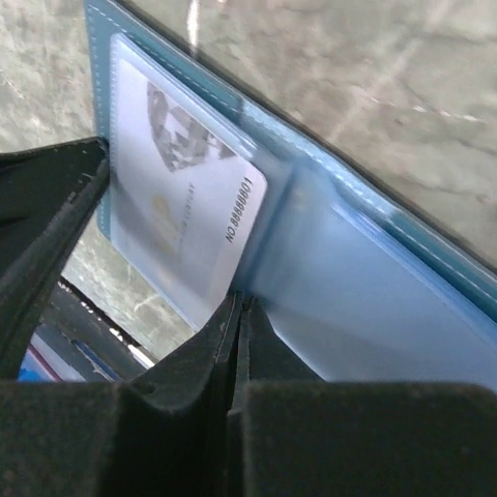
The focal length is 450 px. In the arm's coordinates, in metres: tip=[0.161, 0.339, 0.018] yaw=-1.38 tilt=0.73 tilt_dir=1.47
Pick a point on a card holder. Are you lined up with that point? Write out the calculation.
Card holder: at (347, 330)
Spot straight below the gripper: (254, 292)
Offset right in the image ≈ 0.037 m
Offset up in the image ≈ 0.012 m (measured parallel to the ground, though from here the point appears below the landing spot)
Image right, in the arm's axes = (cos(yaw), sin(yaw)) = (cos(-1.38), sin(-1.38)) = (0.190, -0.982)
Image up, in the arm's axes = (-sin(yaw), cos(yaw)) = (0.982, 0.190)
Move = offset right × image right + offset up × image up = 0.037 × (0.190, -0.982) + 0.012 × (0.982, 0.190) = (0.019, -0.034) m
New position = tip + move = (0.161, 0.339) + (0.019, -0.034) = (0.180, 0.305) m
Distance to move = √(0.019² + (-0.034)²) = 0.039 m
Lined up (within 0.02 m)? 0.039 ≥ 0.02, so no
